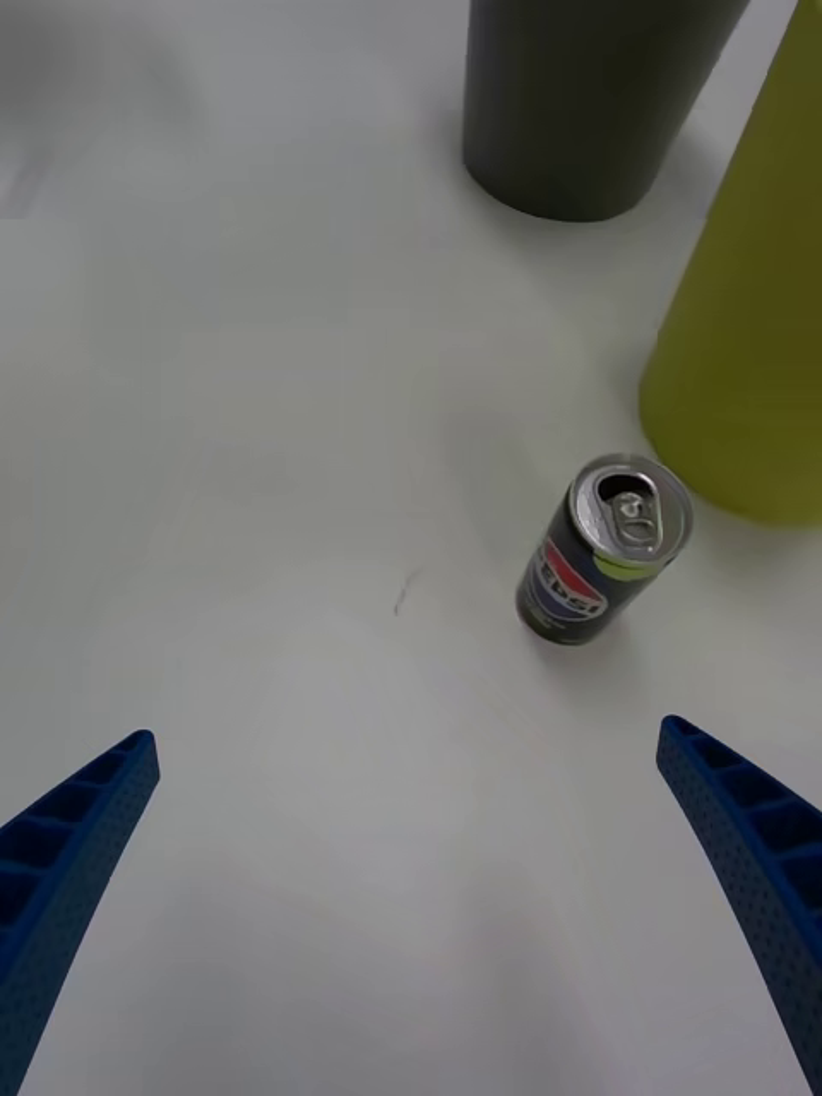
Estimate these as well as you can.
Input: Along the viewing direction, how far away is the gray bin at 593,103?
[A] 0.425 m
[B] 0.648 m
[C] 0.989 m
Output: A
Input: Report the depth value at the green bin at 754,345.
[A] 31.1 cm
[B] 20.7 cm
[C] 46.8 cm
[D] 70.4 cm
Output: A
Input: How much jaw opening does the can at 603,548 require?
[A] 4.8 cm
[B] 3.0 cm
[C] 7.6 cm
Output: A
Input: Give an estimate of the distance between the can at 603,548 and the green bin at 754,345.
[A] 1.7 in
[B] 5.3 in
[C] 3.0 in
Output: B
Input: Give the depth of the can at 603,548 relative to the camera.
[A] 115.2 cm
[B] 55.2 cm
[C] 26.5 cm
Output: C
